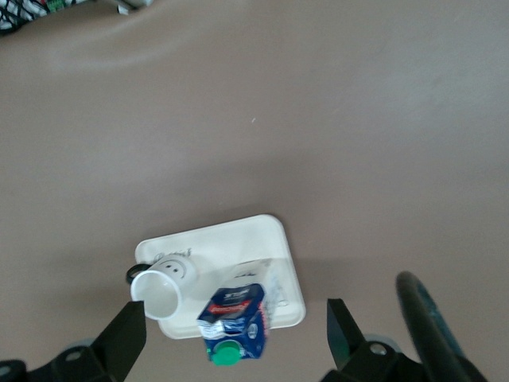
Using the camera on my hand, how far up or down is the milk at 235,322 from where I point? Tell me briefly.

Roughly 123 mm down.

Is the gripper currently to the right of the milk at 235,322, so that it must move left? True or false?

True.

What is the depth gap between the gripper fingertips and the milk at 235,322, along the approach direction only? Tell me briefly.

The milk at 235,322: 197 mm.

